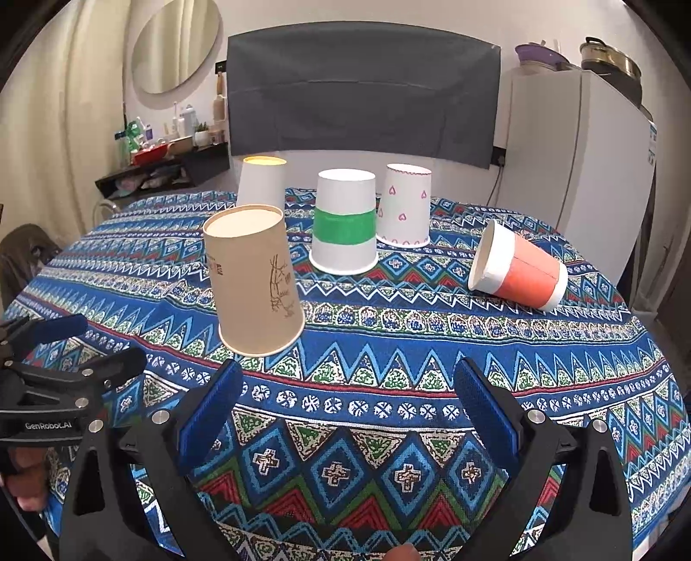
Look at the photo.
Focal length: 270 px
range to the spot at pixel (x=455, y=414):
14 centimeters
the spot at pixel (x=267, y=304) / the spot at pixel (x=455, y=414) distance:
13 centimeters
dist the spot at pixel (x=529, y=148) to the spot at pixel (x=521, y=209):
25 centimeters
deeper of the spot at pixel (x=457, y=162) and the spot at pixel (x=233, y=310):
The spot at pixel (x=457, y=162)
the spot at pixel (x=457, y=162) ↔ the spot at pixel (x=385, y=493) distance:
117 centimeters
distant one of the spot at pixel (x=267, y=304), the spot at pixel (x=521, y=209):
The spot at pixel (x=521, y=209)
